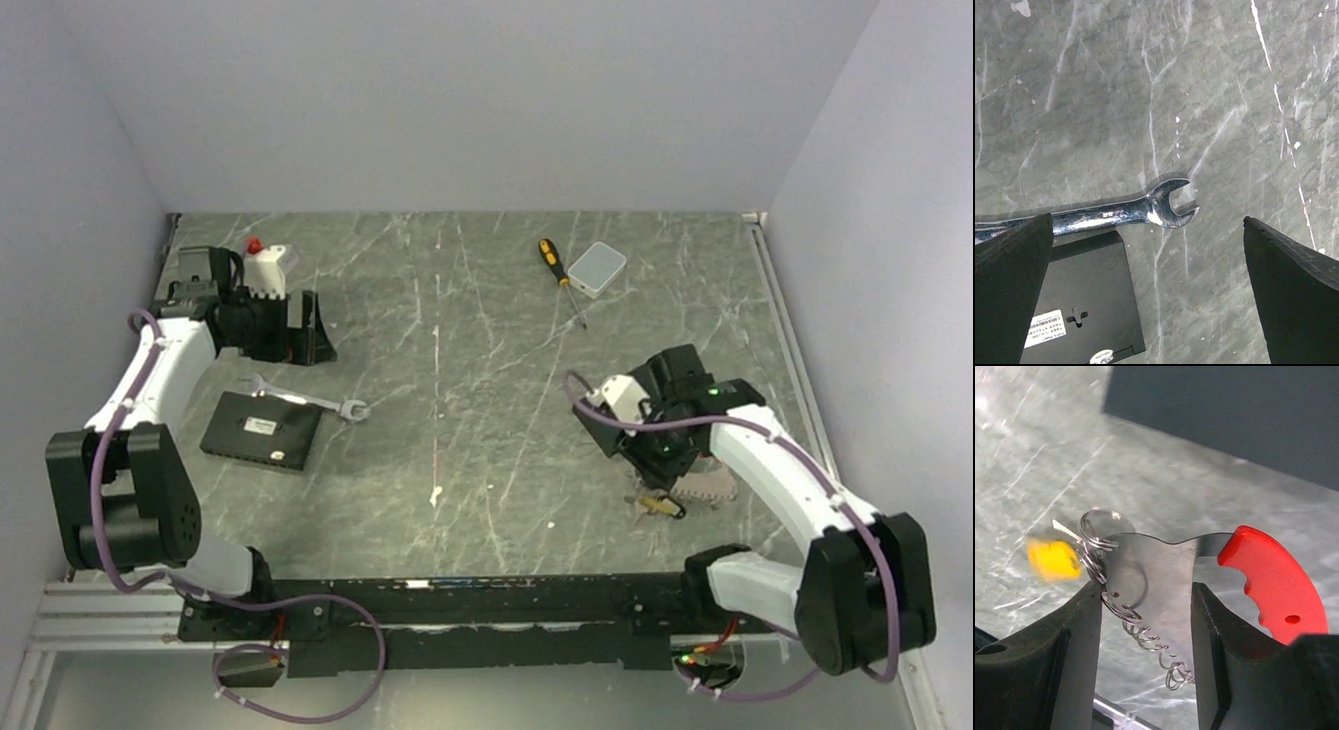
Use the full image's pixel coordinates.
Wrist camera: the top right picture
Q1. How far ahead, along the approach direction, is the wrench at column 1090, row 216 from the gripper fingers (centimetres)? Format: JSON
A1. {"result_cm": 5.9}

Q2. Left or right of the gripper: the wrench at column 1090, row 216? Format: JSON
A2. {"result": "left"}

